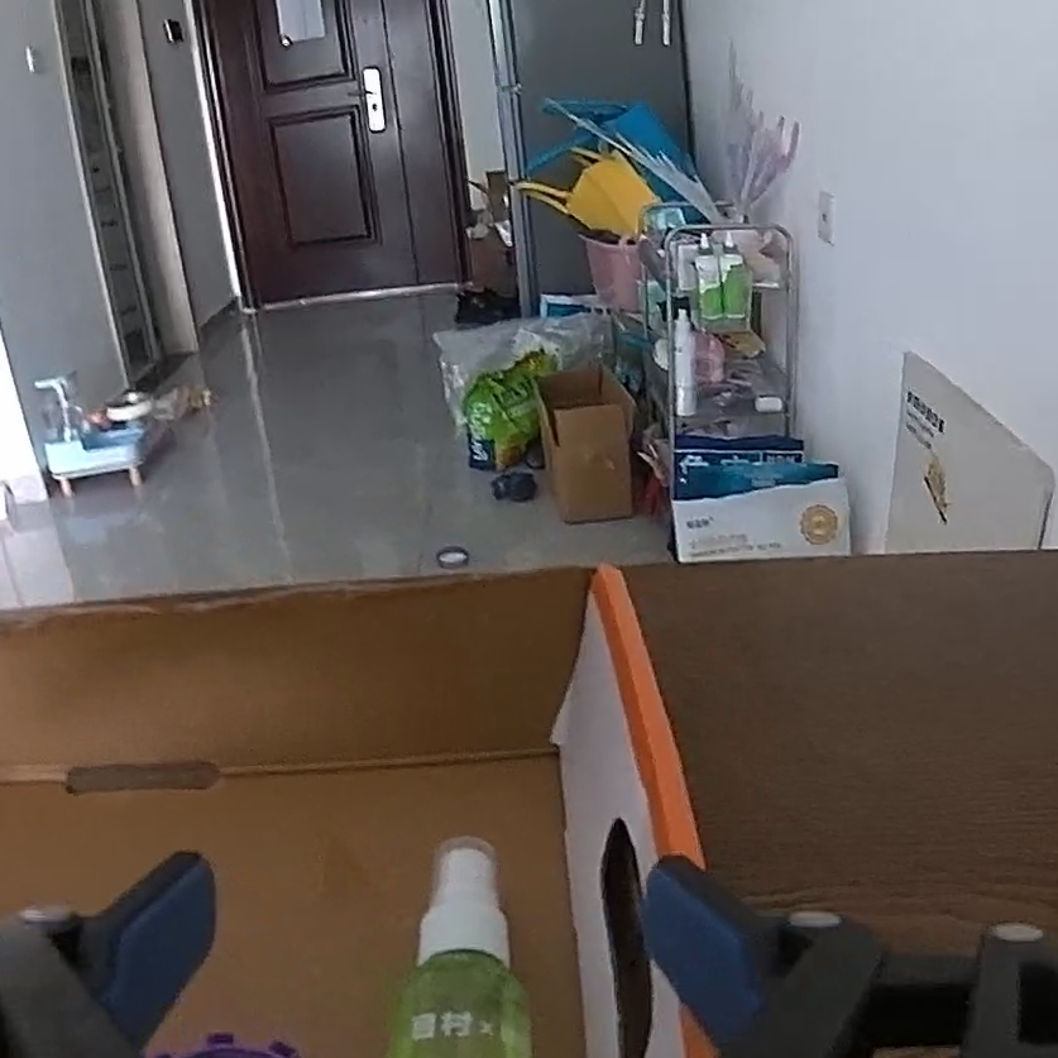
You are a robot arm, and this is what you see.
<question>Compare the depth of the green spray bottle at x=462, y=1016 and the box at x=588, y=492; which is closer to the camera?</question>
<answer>The green spray bottle</answer>
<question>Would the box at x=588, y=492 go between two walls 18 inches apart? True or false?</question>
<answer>True</answer>
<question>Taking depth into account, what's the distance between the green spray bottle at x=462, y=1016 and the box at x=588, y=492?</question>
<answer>Approx. 200.9 centimeters</answer>
